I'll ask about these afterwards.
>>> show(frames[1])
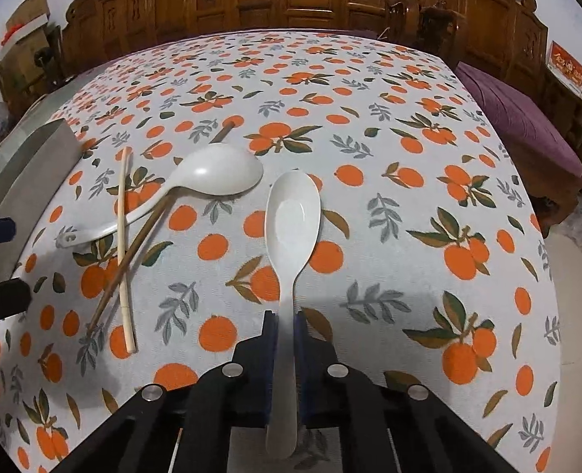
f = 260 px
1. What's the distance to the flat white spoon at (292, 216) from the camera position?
158 mm
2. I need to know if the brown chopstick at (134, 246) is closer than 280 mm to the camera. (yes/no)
yes
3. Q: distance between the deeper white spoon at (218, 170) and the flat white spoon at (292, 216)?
61 mm
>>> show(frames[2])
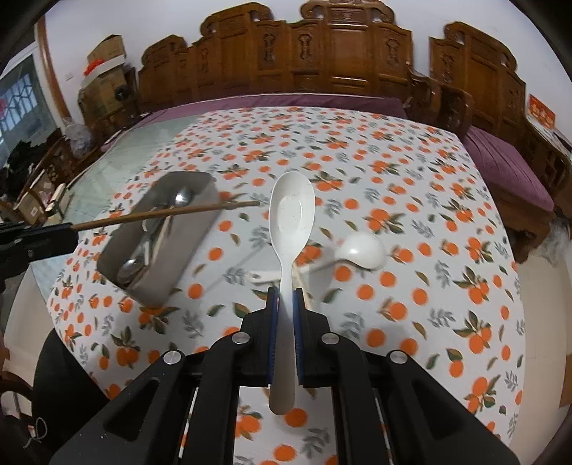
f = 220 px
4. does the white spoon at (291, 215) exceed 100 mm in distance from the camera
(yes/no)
yes
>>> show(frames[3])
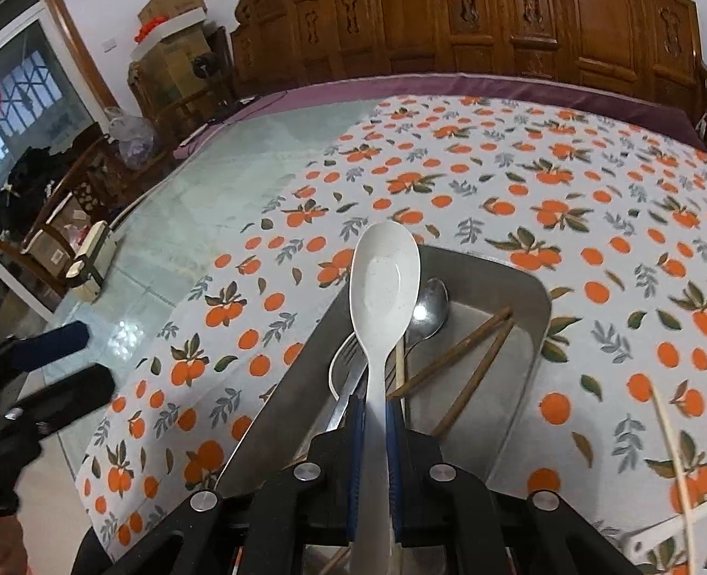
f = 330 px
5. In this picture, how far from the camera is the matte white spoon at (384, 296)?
150 mm
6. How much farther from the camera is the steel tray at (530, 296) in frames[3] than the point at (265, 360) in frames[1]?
97 mm
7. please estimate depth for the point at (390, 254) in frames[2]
256 mm
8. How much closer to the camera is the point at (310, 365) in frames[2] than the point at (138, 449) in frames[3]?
170 mm
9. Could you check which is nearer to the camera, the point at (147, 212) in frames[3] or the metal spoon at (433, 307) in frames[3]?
the metal spoon at (433, 307) in frames[3]
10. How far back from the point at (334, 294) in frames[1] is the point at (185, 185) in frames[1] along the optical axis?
31 mm
